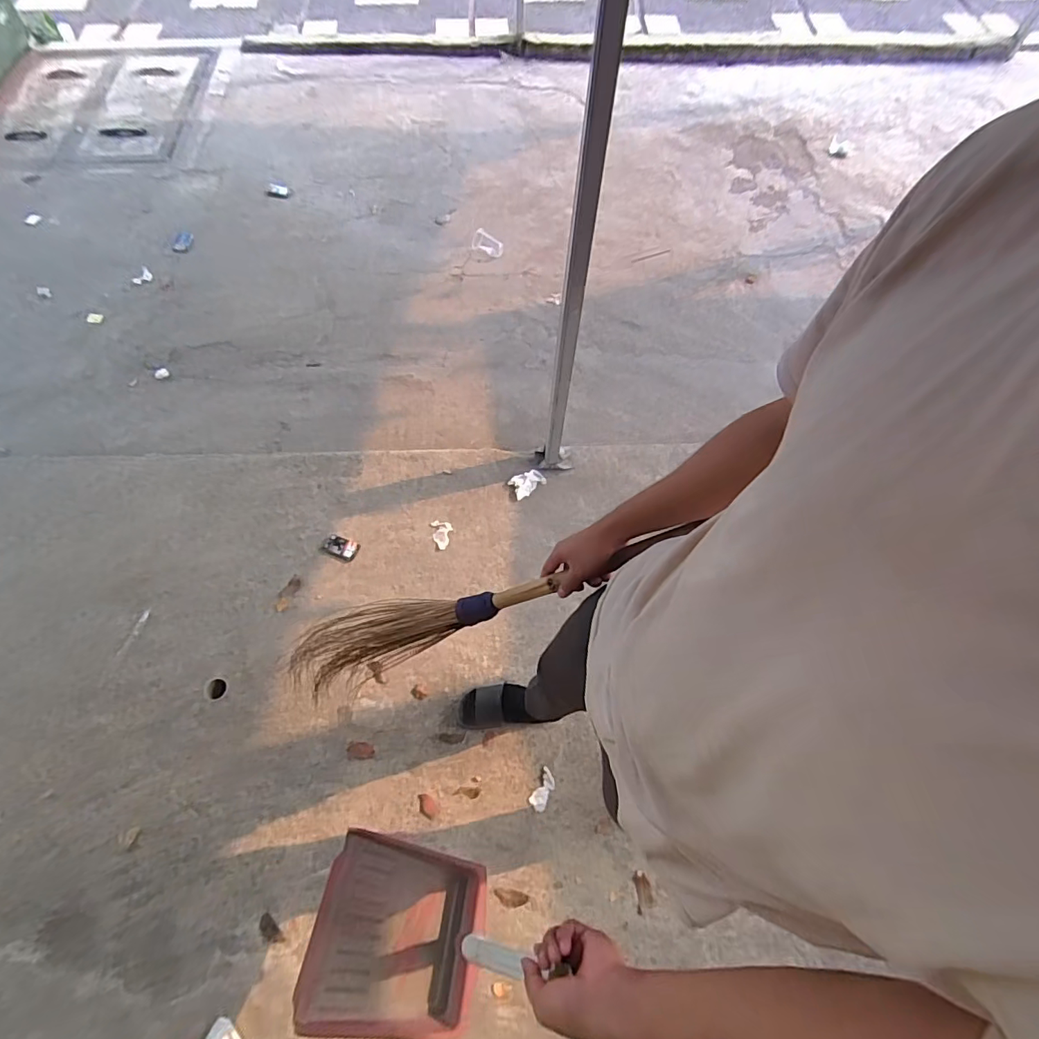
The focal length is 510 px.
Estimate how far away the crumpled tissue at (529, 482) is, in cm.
165.2
